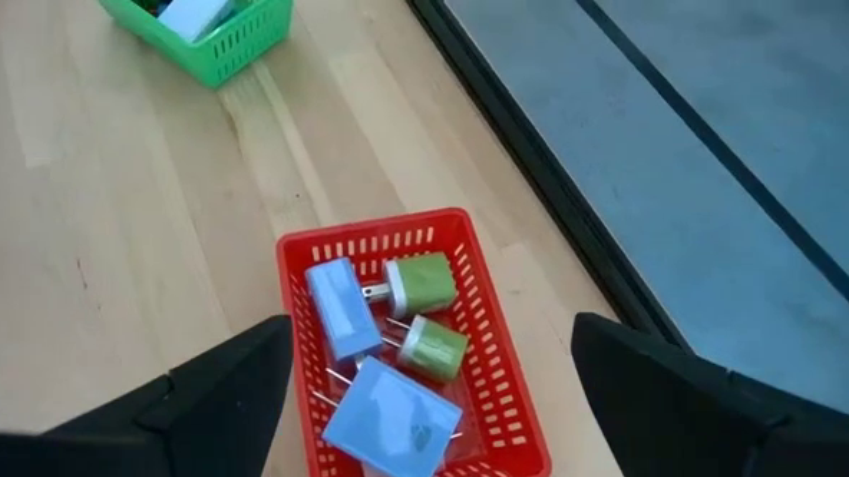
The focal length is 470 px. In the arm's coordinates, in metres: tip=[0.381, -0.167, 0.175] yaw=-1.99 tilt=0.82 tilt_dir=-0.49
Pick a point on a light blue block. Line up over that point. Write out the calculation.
Light blue block: at (392, 424)
Going straight down, the gripper lands at: (396, 414)
Offset right in the picture ≈ -0.002 m
Offset up in the picture ≈ -0.005 m
Picture right, in the arm's axes = (cos(yaw), sin(yaw)) = (cos(-1.99), sin(-1.99)) = (-0.407, -0.913)
Picture up, in the arm's axes = (-sin(yaw), cos(yaw)) = (0.913, -0.407)
Move = offset right × picture right + offset up × picture up = -0.002 × (-0.407, -0.913) + (-0.005) × (0.913, -0.407) = (-0.004, 0.004) m
Target = tip + move = (0.381, -0.167) + (-0.004, 0.004) = (0.377, -0.163) m
Distance to move = √((-0.004)² + 0.004²) = 0.006 m
Already lined up (within 0.02 m)? 0.006 < 0.02, so yes
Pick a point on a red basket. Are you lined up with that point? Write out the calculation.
Red basket: at (498, 459)
Going straight down, the gripper lands at: (396, 414)
Offset right in the picture ≈ 0.061 m
Offset up in the picture ≈ -0.018 m
Picture right, in the arm's axes = (cos(yaw), sin(yaw)) = (cos(-1.99), sin(-1.99)) = (-0.407, -0.913)
Picture up, in the arm's axes = (-sin(yaw), cos(yaw)) = (0.913, -0.407)
Move = offset right × picture right + offset up × picture up = 0.061 × (-0.407, -0.913) + (-0.018) × (0.913, -0.407) = (-0.041, -0.048) m
Target = tip + move = (0.381, -0.167) + (-0.041, -0.048) = (0.340, -0.215) m
Distance to move = √((-0.041)² + (-0.048)²) = 0.063 m
Lined up (within 0.02 m)? 0.063 ≥ 0.02, so no
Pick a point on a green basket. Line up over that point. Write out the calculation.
Green basket: at (223, 52)
Going straight down, the gripper lands at: (396, 414)
Offset right in the picture ≈ -0.129 m
Offset up in the picture ≈ 0.257 m
Picture right, in the arm's axes = (cos(yaw), sin(yaw)) = (cos(-1.99), sin(-1.99)) = (-0.407, -0.913)
Picture up, in the arm's axes = (-sin(yaw), cos(yaw)) = (0.913, -0.407)
Move = offset right × picture right + offset up × picture up = -0.129 × (-0.407, -0.913) + 0.257 × (0.913, -0.407) = (0.287, 0.013) m
Target = tip + move = (0.381, -0.167) + (0.287, 0.013) = (0.668, -0.154) m
Distance to move = √(0.287² + 0.013²) = 0.287 m
Already lined up (within 0.02 m)? 0.287 ≥ 0.02, so no
